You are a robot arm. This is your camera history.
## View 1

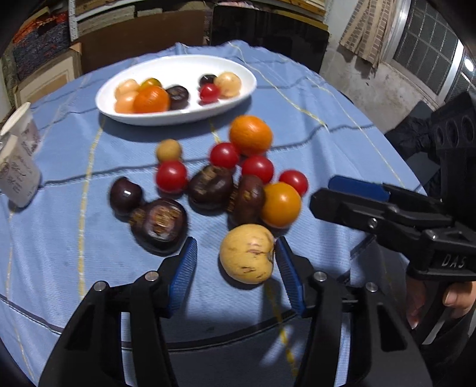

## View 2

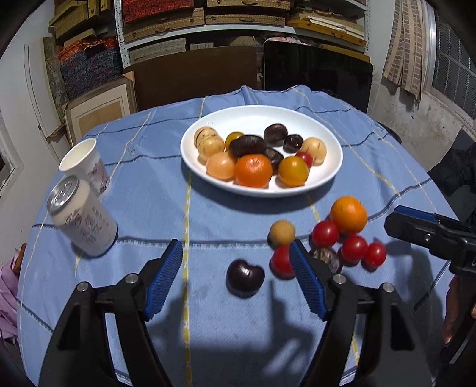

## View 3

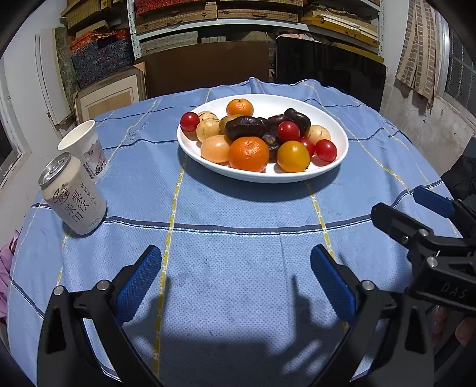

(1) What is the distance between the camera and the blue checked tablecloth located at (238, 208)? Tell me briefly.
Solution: 8 inches or so.
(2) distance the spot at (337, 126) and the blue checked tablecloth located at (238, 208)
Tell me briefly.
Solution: Estimated: 9 inches.
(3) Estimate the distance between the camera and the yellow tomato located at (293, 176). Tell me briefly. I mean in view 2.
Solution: It's 8 inches away.
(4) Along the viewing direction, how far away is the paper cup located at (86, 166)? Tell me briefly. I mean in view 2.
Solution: About 7 inches.
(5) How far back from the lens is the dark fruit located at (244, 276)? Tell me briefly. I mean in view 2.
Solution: Roughly 6 inches from the viewpoint.
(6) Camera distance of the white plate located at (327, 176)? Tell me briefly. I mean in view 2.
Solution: About 9 inches.
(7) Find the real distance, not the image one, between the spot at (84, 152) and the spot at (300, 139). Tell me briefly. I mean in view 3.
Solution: I'd say 12 inches.
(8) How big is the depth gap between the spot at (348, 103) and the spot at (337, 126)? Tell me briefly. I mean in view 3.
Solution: The spot at (348, 103) is farther by 6 inches.
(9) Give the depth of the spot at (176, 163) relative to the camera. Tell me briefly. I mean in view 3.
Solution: 10 inches from the camera.
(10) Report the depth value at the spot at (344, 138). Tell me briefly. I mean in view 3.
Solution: 9 inches, roughly.
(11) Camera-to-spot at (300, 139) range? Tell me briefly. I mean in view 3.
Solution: That's 9 inches.
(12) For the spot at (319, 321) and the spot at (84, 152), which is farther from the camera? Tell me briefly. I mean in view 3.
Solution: It's the spot at (84, 152).
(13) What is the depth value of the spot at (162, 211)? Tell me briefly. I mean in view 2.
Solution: It's 9 inches away.
